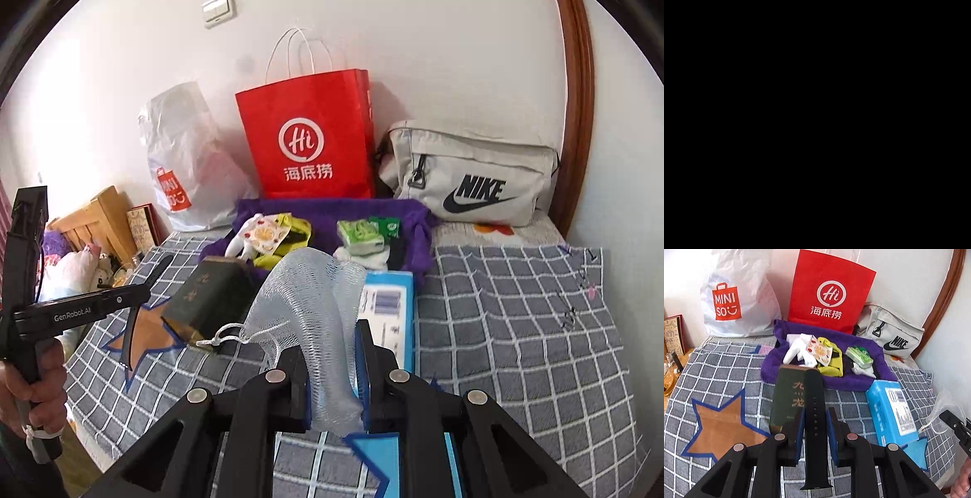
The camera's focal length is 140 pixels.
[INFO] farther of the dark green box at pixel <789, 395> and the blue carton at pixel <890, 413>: the blue carton
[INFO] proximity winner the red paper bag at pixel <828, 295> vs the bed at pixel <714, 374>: the bed
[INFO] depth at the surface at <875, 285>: 42.4 cm
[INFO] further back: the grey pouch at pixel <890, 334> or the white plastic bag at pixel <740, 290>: the grey pouch
